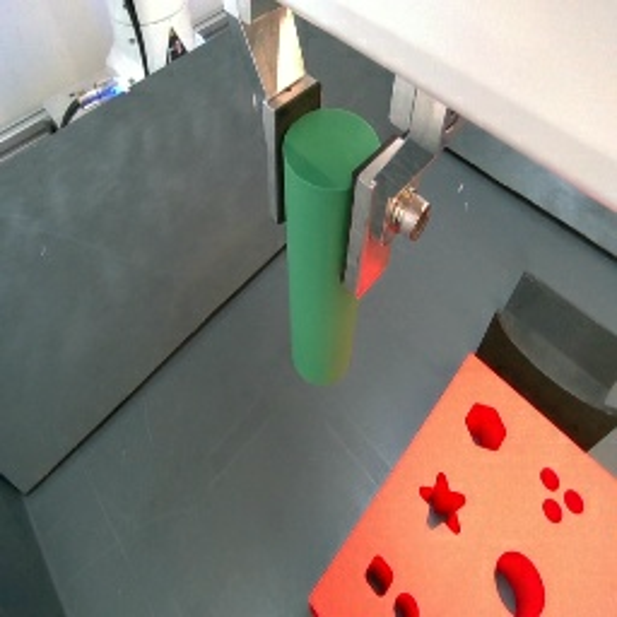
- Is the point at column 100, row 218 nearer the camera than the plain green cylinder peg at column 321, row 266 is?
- no
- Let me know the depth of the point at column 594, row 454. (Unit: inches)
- about 14.7 in
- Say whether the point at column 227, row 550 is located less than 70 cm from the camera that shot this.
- yes
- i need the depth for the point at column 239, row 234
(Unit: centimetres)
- about 46.6 cm
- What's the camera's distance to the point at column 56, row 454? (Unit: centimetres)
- about 37.4 cm
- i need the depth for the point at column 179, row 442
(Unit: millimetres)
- about 391 mm
